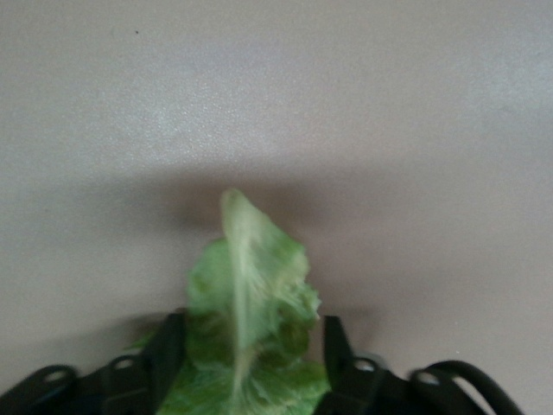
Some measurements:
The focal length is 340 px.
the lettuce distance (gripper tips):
40 millimeters
